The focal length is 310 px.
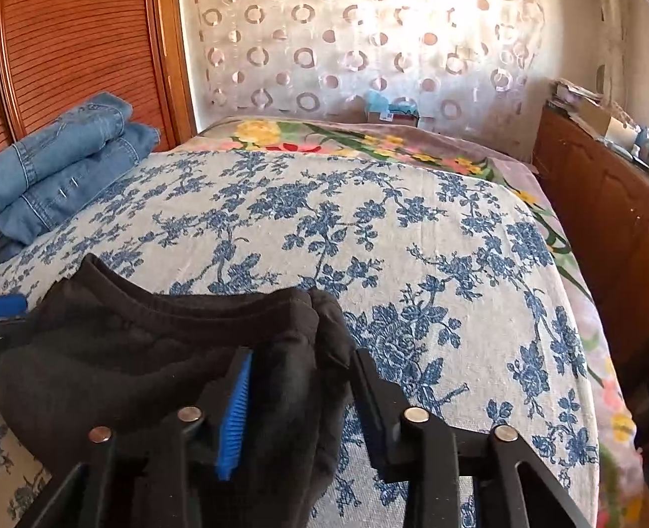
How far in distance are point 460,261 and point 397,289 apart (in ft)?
0.202

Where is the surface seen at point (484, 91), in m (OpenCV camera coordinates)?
(1.015, -1.080, 1.539)

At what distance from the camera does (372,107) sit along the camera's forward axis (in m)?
1.735

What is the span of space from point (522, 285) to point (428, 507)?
0.664 feet

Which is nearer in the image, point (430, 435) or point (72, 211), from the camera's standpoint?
point (430, 435)

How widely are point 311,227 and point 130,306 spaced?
0.489 feet

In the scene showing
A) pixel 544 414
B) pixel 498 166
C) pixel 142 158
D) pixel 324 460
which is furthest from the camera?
pixel 498 166

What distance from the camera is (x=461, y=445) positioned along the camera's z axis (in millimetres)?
66

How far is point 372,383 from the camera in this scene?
0.088 m

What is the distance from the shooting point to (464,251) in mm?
225

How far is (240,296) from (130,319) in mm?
70

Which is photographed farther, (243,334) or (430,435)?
(243,334)

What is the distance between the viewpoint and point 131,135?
1.108 feet

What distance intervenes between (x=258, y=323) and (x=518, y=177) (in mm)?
1265

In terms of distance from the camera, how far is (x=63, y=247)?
237 mm

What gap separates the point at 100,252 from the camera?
23.1 centimetres

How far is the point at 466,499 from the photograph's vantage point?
98 millimetres

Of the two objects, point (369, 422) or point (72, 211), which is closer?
point (369, 422)

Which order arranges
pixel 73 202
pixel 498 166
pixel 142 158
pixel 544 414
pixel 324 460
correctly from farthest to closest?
pixel 498 166
pixel 142 158
pixel 73 202
pixel 544 414
pixel 324 460

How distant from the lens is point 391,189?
0.965ft

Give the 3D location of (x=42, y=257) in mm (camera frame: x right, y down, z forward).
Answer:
(-295, -13, 227)

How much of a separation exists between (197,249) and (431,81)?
1.950m

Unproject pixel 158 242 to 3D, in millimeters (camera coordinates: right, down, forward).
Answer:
(-141, -20, 239)
